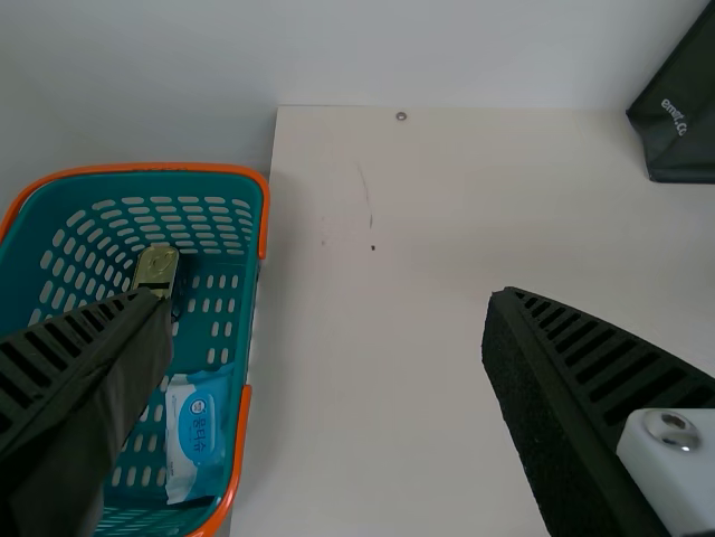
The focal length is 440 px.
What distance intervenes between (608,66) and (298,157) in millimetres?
405

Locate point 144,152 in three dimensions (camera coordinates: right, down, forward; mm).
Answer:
(-335, -171, 682)

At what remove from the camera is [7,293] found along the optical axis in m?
0.425

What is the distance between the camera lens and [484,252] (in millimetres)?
500

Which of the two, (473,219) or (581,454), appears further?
(473,219)

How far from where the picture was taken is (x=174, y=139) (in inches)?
25.81

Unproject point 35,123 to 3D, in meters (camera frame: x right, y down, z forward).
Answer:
(-0.442, -0.189, 0.591)

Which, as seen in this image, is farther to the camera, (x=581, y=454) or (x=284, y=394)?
(x=284, y=394)

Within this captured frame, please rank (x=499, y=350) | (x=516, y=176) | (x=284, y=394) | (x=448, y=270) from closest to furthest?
(x=499, y=350) → (x=284, y=394) → (x=448, y=270) → (x=516, y=176)

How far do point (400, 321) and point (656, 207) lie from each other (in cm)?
35.1

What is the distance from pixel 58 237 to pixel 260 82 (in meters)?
0.307

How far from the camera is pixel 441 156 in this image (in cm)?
56.2

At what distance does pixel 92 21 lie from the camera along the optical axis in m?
0.493

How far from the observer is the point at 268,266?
490 mm

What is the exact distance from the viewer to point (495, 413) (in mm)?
420

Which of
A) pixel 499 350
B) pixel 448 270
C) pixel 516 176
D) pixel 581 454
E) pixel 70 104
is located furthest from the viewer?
pixel 70 104

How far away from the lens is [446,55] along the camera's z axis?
529 mm

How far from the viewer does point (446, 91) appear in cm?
57.6

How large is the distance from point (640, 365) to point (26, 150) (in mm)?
736

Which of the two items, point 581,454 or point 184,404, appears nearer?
point 581,454

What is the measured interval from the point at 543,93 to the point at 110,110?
23.46 inches

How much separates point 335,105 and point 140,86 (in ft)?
0.850

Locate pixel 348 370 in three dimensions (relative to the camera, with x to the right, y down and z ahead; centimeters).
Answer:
(-1.0, 10.9, 43.8)
